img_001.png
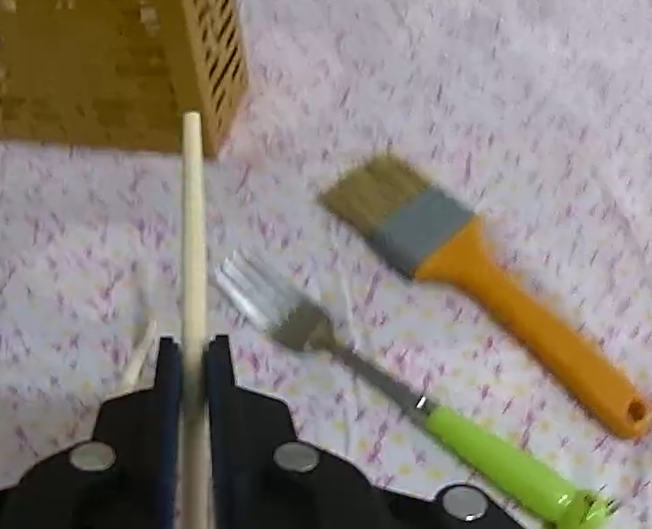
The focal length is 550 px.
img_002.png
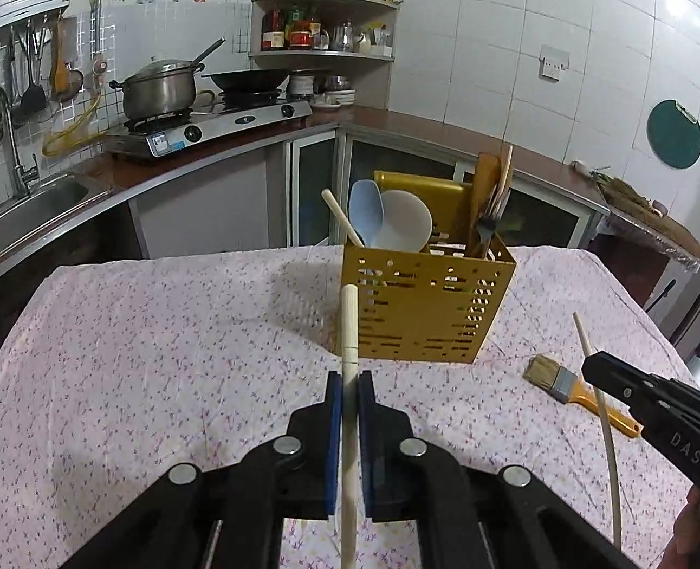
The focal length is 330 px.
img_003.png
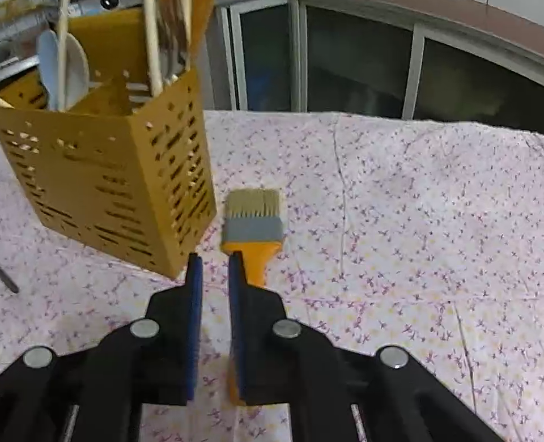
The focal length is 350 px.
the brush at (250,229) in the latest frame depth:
10 inches
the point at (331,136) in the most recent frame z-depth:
14 inches
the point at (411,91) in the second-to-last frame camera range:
62 inches
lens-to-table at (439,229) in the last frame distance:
10 inches
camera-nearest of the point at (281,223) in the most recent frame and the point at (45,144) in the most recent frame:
the point at (45,144) in the most recent frame
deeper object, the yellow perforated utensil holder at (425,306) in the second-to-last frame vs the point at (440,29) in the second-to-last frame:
the point at (440,29) in the second-to-last frame
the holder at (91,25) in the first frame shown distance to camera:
8 inches
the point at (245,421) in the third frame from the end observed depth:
4 inches
